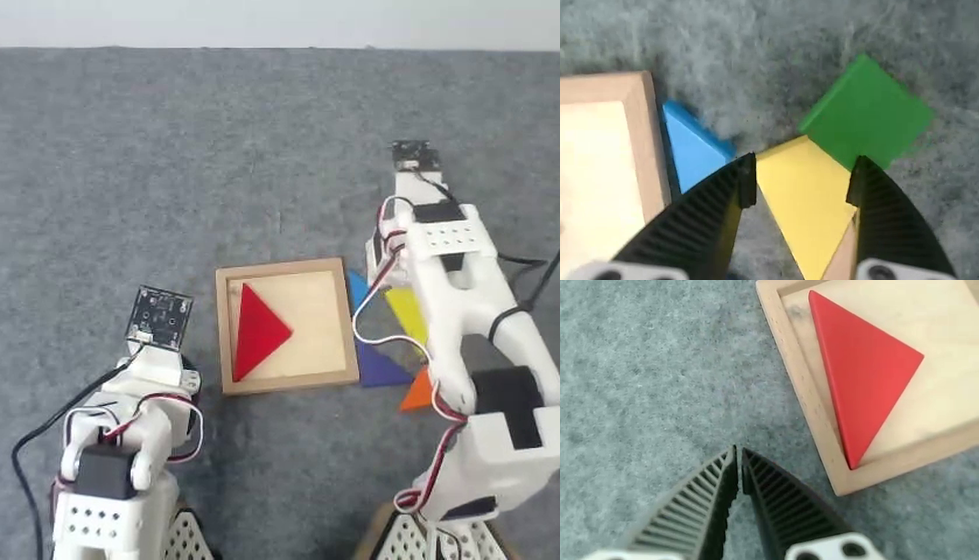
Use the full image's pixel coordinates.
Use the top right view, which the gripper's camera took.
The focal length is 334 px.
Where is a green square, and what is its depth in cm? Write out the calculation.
Pixel: (868, 112)
Endpoints: (835, 158), (899, 82)
Size in pixels = √((899 − 835)² + (158 − 82)²) = 99 px
Real size ≈ 3.7 cm
Distance from the camera = focal length × real size / size in pixels = 334 × 3.7 / 99 = 12.5 cm
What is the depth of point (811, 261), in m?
0.146
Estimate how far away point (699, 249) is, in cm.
8.2
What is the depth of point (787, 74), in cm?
13.2
